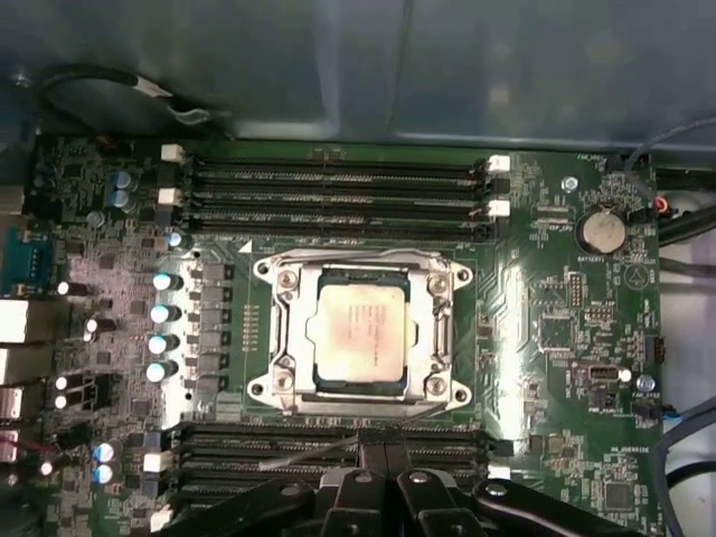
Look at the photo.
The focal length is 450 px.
> How far into the scene is the thin metal lever at pixel (303, 454), counting from the camera in mm?
200 mm.
> How far do you reckon the cpu cover at pixel (293, 336) is from the coin battery at pixel (603, 232) in mm?
152 mm.
> i need the depth for the cpu cover at pixel (293, 336)
Answer in mm.
201 mm.
